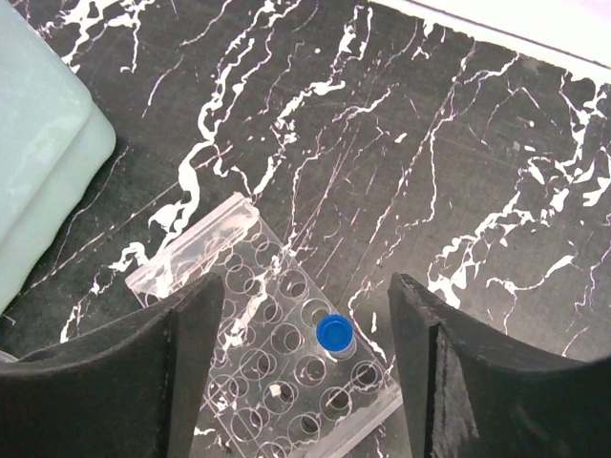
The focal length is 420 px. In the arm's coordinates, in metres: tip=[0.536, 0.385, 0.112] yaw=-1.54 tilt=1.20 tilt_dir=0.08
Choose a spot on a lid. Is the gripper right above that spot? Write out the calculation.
Lid: pixel (334, 329)
Going straight down, the gripper lands at: (326, 313)
Gap right in the image ≈ 0.011 m
Gap up in the image ≈ -0.016 m
Image right, in the arm's axes = (cos(yaw), sin(yaw)) = (cos(-1.54), sin(-1.54)) = (0.031, -1.000)
Image up, in the arm's axes = (-sin(yaw), cos(yaw)) = (1.000, 0.031)
Move = gap right × image right + gap up × image up = 0.011 × (0.031, -1.000) + (-0.016) × (1.000, 0.031) = (-0.016, -0.011) m
Goal = tip + move = (0.536, 0.385) + (-0.016, -0.011) = (0.520, 0.374) m
Length of the move = √((-0.016)² + (-0.011)²) = 0.019 m
Lined up (within 0.02 m)? 0.019 < 0.02, so yes
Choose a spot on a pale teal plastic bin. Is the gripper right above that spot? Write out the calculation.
Pale teal plastic bin: pixel (16, 133)
Going straight down, the gripper lands at: (326, 313)
Gap right in the image ≈ -0.140 m
Gap up in the image ≈ 0.076 m
Image right, in the arm's axes = (cos(yaw), sin(yaw)) = (cos(-1.54), sin(-1.54)) = (0.031, -1.000)
Image up, in the arm's axes = (-sin(yaw), cos(yaw)) = (1.000, 0.031)
Move = gap right × image right + gap up × image up = -0.140 × (0.031, -1.000) + 0.076 × (1.000, 0.031) = (0.072, 0.142) m
Goal = tip + move = (0.536, 0.385) + (0.072, 0.142) = (0.608, 0.527) m
Length of the move = √(0.072² + 0.142²) = 0.159 m
Lined up (within 0.02 m)? 0.159 ≥ 0.02, so no
